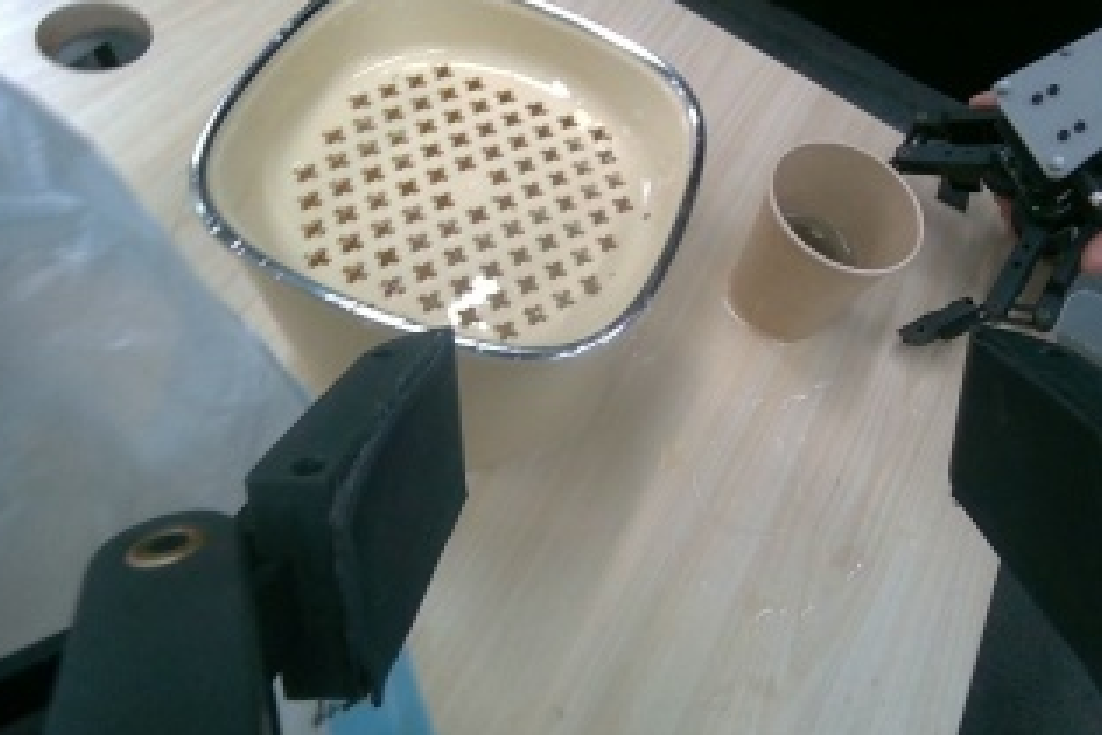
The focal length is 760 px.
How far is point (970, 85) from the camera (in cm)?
128.1
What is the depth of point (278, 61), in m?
0.239
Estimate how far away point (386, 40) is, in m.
0.274
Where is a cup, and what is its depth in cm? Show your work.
Position in the image: (837, 229)
Opposite edges: (793, 337), (869, 157)
Span in the image = sqrt((869 - 793)**2 + (337 - 157)**2) = 195 px
True span ~ 9.2 cm
Depth = focal length * true span / span in the image = 760 * 9.2 / 195 = 35.9 cm
